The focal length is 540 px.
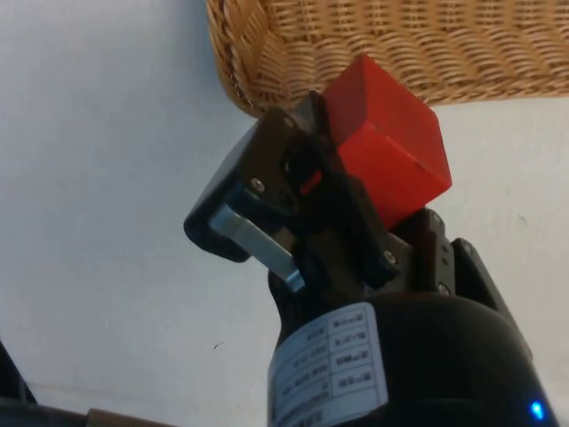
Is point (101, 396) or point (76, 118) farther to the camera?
point (101, 396)

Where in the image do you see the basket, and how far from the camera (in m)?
[373, 45], 0.364 m

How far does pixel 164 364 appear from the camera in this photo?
0.61 metres

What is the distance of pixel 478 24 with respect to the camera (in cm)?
37.2

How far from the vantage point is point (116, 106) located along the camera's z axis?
0.40 metres

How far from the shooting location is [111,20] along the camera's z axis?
0.36m

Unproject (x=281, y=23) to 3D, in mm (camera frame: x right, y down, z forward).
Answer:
(-3, -132, 359)

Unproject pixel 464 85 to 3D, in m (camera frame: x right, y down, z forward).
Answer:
(0.113, -0.087, 0.346)

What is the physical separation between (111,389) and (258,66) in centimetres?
45.4

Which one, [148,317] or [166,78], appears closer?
[166,78]

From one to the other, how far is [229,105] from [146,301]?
236mm

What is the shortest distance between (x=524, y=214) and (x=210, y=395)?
0.41m

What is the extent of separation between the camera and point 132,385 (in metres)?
0.64

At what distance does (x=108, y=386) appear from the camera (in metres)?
0.63

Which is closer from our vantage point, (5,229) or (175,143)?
(175,143)

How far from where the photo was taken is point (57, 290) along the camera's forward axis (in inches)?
20.68

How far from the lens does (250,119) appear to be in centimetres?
41.8

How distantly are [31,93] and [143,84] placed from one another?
0.08 meters
